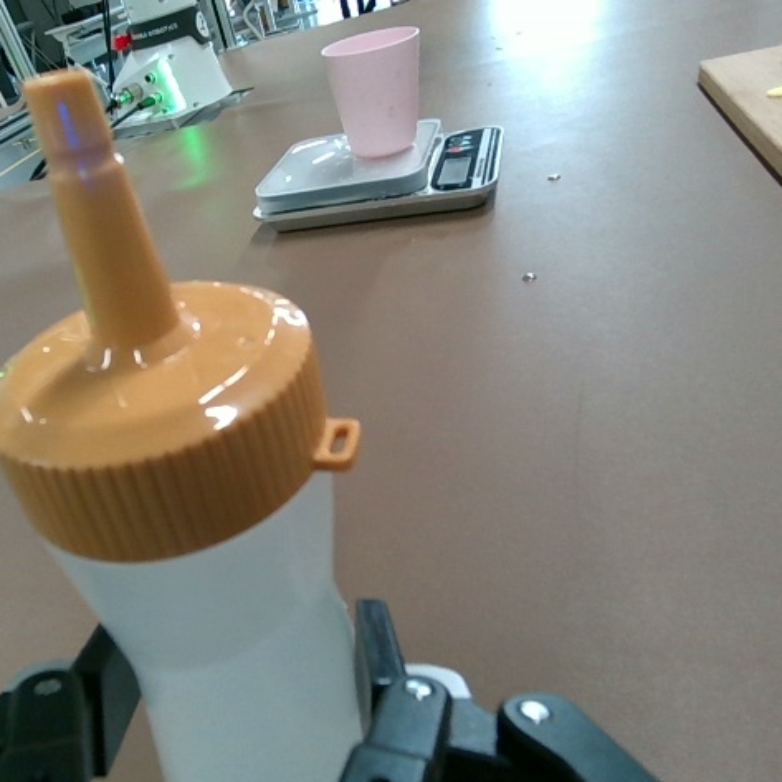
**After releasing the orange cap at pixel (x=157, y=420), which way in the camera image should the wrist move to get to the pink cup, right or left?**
Right.

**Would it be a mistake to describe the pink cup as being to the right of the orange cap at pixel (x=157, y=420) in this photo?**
No.

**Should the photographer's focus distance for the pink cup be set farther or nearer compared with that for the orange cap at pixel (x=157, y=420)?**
Farther.

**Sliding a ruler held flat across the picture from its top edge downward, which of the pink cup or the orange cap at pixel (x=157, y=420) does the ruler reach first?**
The pink cup.

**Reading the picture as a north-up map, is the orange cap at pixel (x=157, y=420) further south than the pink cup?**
Yes.

